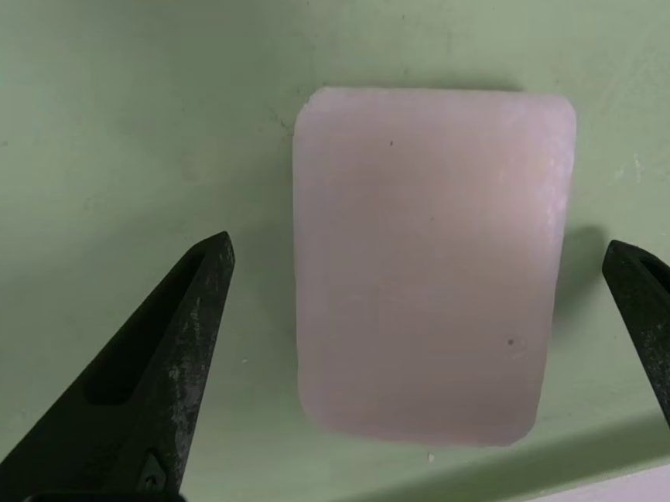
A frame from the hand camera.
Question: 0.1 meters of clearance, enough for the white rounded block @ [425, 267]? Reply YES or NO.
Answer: YES

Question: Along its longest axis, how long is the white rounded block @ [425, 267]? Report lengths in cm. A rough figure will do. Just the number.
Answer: 8

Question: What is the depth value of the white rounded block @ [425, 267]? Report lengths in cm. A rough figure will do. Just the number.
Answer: 11

